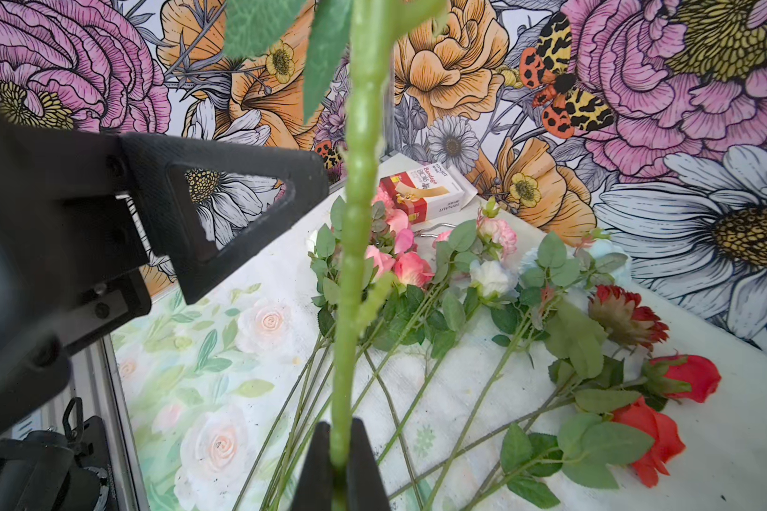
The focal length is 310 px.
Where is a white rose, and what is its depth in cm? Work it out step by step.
Location: (493, 280)
Opposite edges: (490, 261), (493, 294)
Apparent size = sqrt((493 - 490)^2 + (294 - 261)^2) = 33 px
Physical size: about 4.5 cm
Depth = focal length * physical size / apparent size = 310 * 4.5 / 33 = 42.3 cm
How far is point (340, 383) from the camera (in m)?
0.072
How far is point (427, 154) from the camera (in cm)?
71.8
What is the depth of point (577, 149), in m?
0.469
